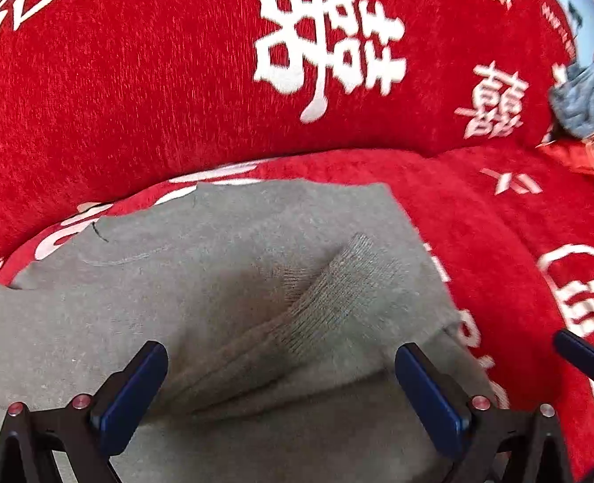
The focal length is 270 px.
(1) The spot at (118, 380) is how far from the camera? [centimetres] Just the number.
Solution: 7.0
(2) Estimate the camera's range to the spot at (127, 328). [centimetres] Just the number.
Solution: 16.3
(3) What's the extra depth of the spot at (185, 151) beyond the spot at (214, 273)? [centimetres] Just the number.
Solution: 9.4
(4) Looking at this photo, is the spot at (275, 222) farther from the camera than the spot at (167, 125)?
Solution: No.
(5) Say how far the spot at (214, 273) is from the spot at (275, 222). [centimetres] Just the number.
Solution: 6.2
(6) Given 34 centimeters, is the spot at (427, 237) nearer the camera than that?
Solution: Yes.
